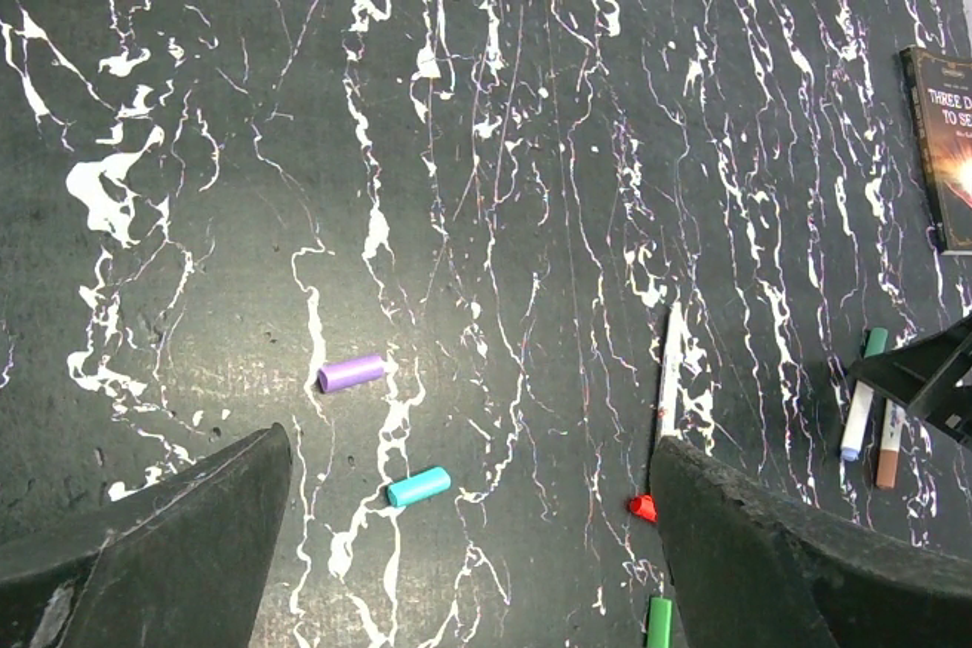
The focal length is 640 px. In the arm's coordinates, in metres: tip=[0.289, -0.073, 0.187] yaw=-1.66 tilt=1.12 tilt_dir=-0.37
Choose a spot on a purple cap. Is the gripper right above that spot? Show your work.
Purple cap: pixel (344, 374)
Spot straight below the gripper: (284, 456)
Error right in the picture ≈ 0.025 m
Error up in the picture ≈ 0.039 m
Picture right, in the arm's axes = (cos(yaw), sin(yaw)) = (cos(-1.66), sin(-1.66)) = (-0.089, -0.996)
Picture up, in the arm's axes = (-sin(yaw), cos(yaw)) = (0.996, -0.089)
Move = error right * picture right + error up * picture up = 0.025 * (-0.089, -0.996) + 0.039 * (0.996, -0.089) = (0.037, -0.028) m
New position = tip + move = (0.289, -0.073) + (0.037, -0.028) = (0.326, -0.101) m
Length of the move = sqrt(0.037^2 + (-0.028)^2) = 0.046 m
Lined up (within 0.02 m)? 0.046 >= 0.02, so no
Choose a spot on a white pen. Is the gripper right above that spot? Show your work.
White pen: pixel (671, 356)
Spot straight below the gripper: (284, 456)
Error right in the picture ≈ 0.243 m
Error up in the picture ≈ 0.068 m
Picture right, in the arm's axes = (cos(yaw), sin(yaw)) = (cos(-1.66), sin(-1.66)) = (-0.089, -0.996)
Picture up, in the arm's axes = (-sin(yaw), cos(yaw)) = (0.996, -0.089)
Move = error right * picture right + error up * picture up = 0.243 * (-0.089, -0.996) + 0.068 * (0.996, -0.089) = (0.046, -0.248) m
New position = tip + move = (0.289, -0.073) + (0.046, -0.248) = (0.335, -0.321) m
Length of the move = sqrt(0.046^2 + (-0.248)^2) = 0.252 m
Lined up (within 0.02 m)? 0.252 >= 0.02, so no
